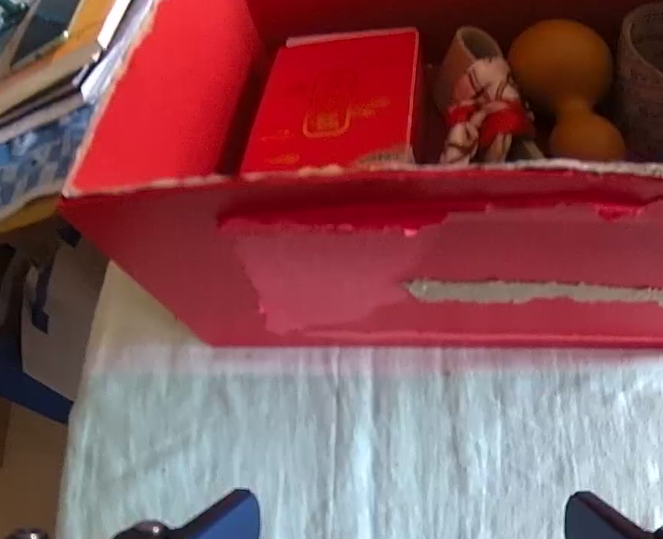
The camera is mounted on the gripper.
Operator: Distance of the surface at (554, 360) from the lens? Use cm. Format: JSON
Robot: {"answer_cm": 23.2}
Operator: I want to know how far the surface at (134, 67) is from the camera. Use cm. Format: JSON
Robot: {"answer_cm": 20.5}
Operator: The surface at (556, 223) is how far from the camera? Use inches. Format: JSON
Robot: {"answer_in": 5.8}
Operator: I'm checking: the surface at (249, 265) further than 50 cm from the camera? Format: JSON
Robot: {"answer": false}
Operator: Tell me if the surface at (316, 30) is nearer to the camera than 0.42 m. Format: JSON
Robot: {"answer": true}
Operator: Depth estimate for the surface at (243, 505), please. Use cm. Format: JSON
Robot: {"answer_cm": 12.8}
